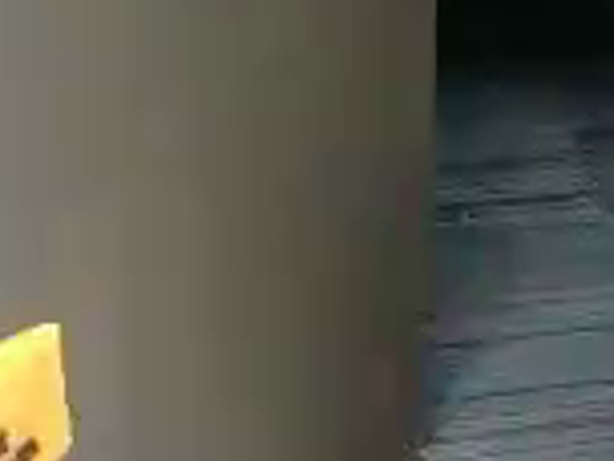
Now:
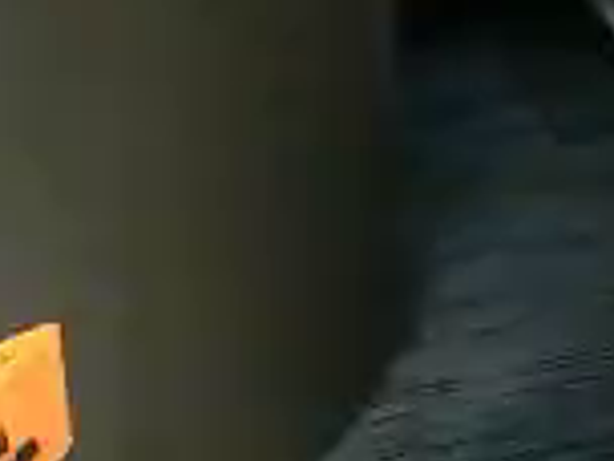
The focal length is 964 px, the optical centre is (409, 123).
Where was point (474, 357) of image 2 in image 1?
out of view
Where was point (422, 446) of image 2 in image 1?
out of view
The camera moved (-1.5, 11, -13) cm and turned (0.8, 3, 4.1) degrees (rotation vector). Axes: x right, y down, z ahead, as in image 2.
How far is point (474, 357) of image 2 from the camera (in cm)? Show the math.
In image 1: out of view, so can't triangulate
Depth ≈ 132.1 cm
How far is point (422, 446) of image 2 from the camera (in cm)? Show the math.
In image 1: out of view, so can't triangulate
Depth ≈ 122.0 cm
